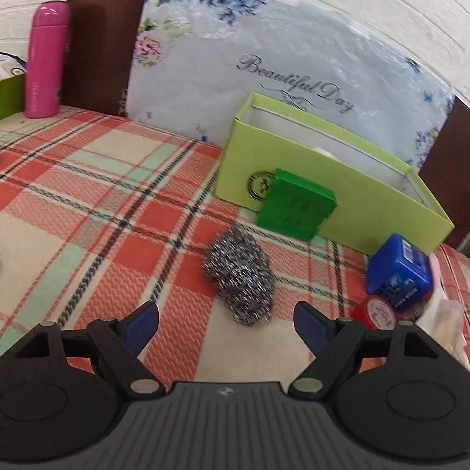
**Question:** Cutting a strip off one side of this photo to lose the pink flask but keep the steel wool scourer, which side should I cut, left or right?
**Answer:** Left

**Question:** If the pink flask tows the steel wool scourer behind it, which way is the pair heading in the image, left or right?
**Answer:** Left

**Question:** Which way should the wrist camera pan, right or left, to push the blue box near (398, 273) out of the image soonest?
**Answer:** Left

